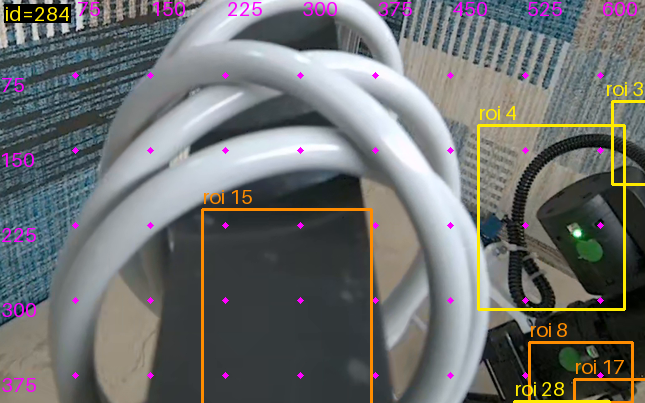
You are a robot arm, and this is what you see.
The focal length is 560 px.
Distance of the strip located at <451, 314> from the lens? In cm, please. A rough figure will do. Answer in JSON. {"answer_cm": 10}
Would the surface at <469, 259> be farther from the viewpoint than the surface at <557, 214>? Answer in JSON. {"answer": false}
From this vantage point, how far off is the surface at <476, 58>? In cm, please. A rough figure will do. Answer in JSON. {"answer_cm": 75}
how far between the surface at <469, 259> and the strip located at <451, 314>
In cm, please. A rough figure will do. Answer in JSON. {"answer_cm": 1}
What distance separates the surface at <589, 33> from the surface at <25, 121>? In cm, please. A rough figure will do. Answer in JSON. {"answer_cm": 61}
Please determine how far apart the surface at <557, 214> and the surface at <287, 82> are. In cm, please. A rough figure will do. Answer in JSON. {"answer_cm": 35}
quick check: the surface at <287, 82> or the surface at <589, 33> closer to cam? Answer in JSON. {"answer": "surface at <287, 82>"}
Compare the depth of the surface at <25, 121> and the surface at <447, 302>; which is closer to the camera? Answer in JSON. {"answer": "surface at <447, 302>"}
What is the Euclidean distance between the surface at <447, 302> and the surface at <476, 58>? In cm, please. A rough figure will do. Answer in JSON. {"answer_cm": 70}
